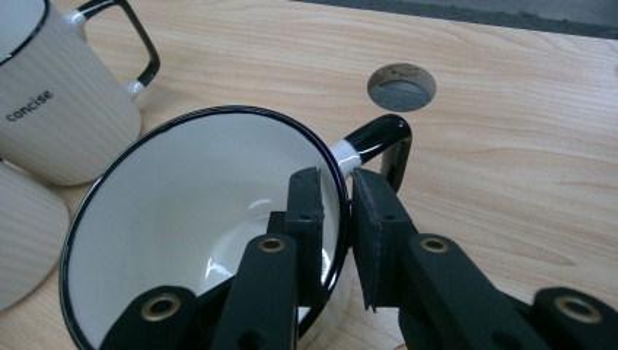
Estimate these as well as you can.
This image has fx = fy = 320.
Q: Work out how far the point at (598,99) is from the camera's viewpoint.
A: approximately 20.6 centimetres
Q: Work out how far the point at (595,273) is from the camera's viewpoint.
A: approximately 15.6 centimetres
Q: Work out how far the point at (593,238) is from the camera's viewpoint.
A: approximately 16.5 centimetres
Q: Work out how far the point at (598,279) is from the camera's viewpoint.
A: approximately 15.5 centimetres
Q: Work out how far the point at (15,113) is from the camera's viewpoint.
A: approximately 16.3 centimetres
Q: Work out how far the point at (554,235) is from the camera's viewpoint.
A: approximately 16.8 centimetres
